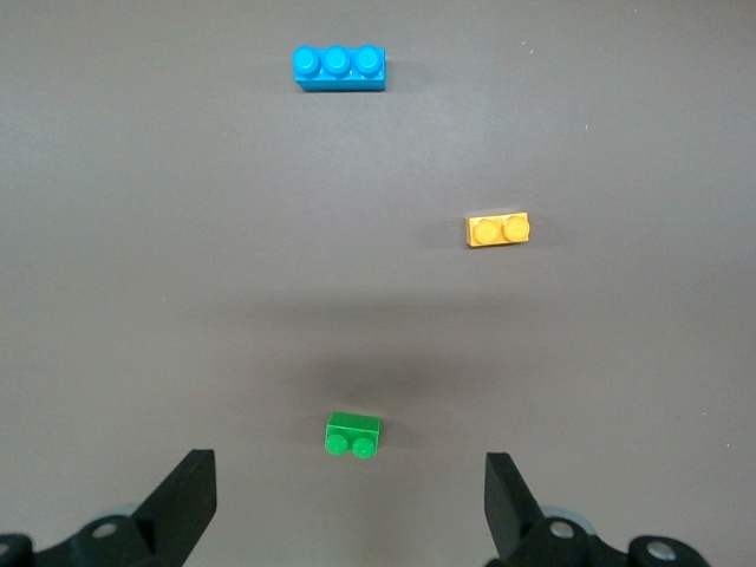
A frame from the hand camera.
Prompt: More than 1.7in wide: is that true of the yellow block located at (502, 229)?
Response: no

